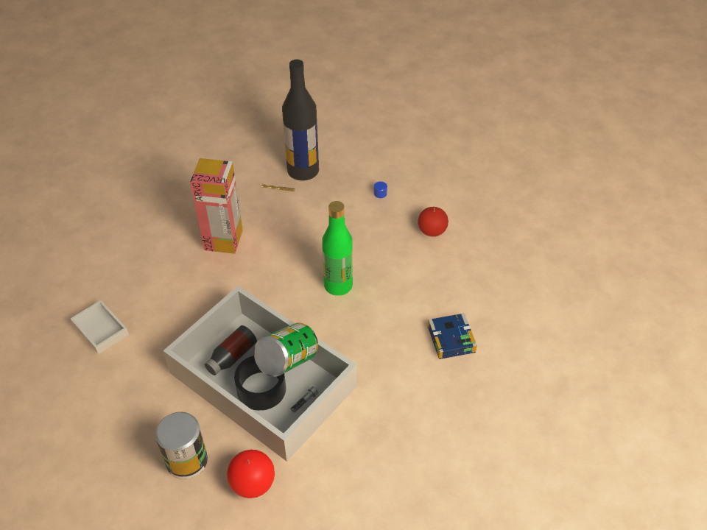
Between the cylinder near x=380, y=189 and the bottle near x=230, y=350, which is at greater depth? The cylinder.
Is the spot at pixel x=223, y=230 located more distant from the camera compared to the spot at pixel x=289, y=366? Yes.
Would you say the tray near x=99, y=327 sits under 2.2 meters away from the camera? Yes.
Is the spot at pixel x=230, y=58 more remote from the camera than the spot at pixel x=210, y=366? Yes.
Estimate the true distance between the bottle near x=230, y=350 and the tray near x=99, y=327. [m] 0.29 meters.
